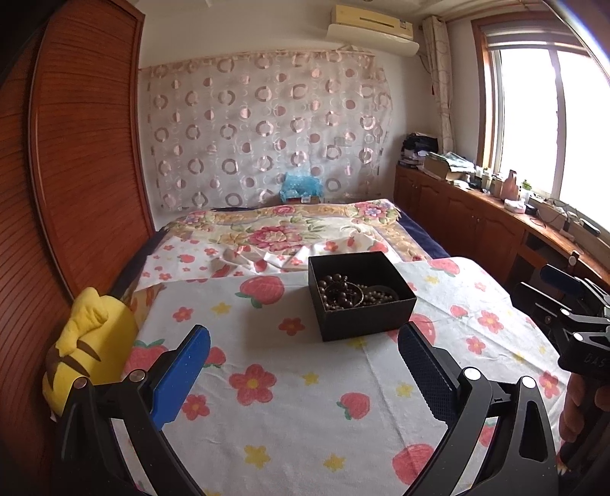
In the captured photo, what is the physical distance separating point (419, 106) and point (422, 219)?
121.6 cm

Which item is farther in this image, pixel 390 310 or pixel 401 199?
pixel 401 199

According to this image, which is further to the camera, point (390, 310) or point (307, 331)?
point (307, 331)

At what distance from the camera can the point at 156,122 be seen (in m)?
1.527

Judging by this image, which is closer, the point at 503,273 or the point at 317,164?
the point at 503,273

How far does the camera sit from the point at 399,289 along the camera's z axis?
324 millimetres

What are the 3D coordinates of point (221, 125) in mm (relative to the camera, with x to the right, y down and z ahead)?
(-721, -1155, 1698)

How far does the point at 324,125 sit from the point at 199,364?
216.6cm

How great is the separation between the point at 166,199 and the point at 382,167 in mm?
2125

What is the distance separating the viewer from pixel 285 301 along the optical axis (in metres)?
0.366

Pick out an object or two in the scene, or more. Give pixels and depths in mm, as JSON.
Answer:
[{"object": "flowered sheet", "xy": [305, 401], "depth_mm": 224}]

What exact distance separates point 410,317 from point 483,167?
196.4 cm

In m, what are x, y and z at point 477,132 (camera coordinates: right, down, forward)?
(1.471, -1.081, 1.378)

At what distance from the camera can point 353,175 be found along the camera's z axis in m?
2.103

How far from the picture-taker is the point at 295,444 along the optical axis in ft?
0.589

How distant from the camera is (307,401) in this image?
0.224m

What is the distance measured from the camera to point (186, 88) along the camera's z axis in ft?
4.736

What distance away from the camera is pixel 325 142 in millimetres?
1941
